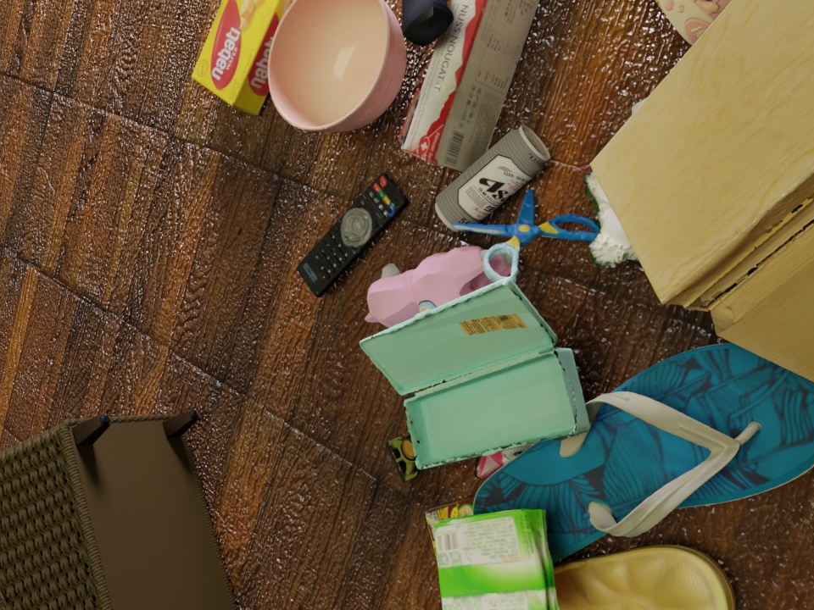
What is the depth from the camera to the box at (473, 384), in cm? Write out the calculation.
Opposite edges: (406, 420), (572, 352)
Physical span across the view ≈ 14.7 cm
Span in pixels = √((572 - 406)² + (420 - 352)²) = 179 px
Focal length ≈ 780 px
Distance from the camera = focal length × physical span / span in pixels = 780 × 14.7 / 179 = 64.1 cm
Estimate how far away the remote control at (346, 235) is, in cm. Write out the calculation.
Opposite edges: (396, 186), (306, 283)
Physical span across the view ≈ 13.6 cm
Span in pixels = √((396 - 306)² + (283 - 186)²) = 132 px
Distance from the camera = focal length × physical span / span in pixels = 780 × 13.6 / 132 = 80.4 cm
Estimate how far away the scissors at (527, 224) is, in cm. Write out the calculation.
Opposite edges: (454, 229), (588, 217)
Physical span across the view ≈ 11.2 cm
Span in pixels = √((588 - 454)² + (229 - 217)²) = 135 px
Distance from the camera = focal length × physical span / span in pixels = 780 × 11.2 / 135 = 64.7 cm
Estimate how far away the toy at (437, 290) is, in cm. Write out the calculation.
Opposite edges: (365, 320), (508, 256)
Physical span across the view ≈ 14.2 cm
Span in pixels = √((508 - 365)² + (320 - 256)²) = 157 px
Distance from the camera = focal length × physical span / span in pixels = 780 × 14.2 / 157 = 70.5 cm
